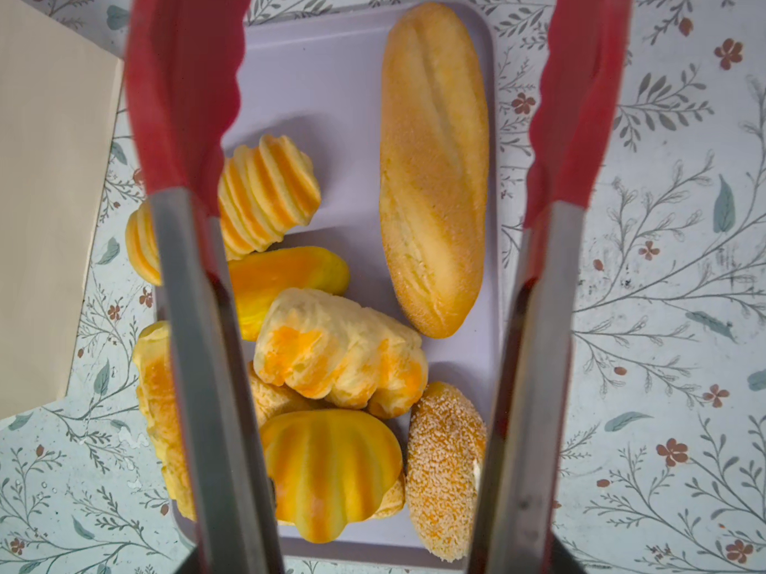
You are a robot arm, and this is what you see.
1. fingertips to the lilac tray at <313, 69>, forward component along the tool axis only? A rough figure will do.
approximately 25cm
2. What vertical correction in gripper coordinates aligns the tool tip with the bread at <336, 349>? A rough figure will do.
4cm down
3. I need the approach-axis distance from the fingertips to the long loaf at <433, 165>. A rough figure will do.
approximately 16cm
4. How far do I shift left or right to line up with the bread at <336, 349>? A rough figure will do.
2cm left
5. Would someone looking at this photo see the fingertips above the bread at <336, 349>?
no
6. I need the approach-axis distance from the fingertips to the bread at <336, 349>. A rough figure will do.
approximately 11cm
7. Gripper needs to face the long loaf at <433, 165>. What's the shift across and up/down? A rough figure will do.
3cm right, 5cm up
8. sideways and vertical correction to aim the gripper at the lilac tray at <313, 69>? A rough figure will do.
5cm left, 10cm up
